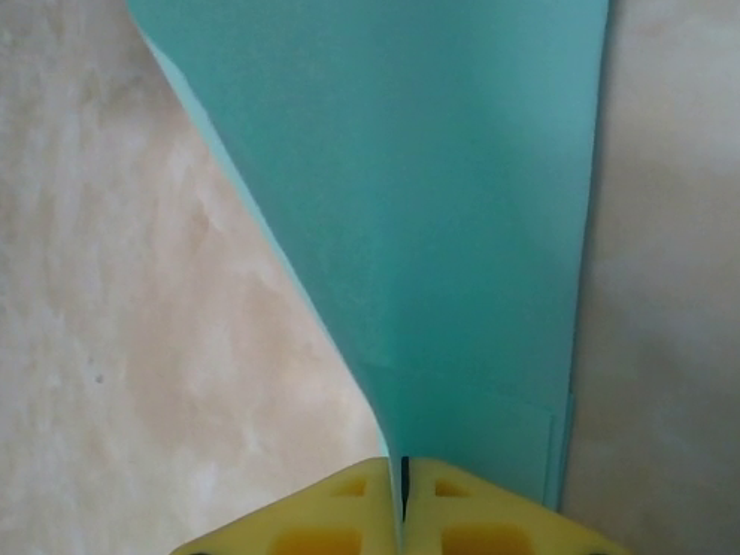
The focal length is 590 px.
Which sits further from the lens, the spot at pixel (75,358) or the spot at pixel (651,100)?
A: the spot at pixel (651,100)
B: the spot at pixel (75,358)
B
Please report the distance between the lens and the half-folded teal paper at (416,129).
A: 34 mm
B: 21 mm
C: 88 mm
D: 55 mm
C
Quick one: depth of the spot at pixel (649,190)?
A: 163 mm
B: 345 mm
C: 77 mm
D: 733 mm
C
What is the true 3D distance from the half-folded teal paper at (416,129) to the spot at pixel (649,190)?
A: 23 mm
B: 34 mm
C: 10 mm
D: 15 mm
B
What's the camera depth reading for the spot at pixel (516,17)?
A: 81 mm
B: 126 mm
A
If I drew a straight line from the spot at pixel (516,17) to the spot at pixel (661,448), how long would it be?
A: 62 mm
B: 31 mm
A
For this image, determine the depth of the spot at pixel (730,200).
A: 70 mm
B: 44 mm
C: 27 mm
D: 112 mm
A
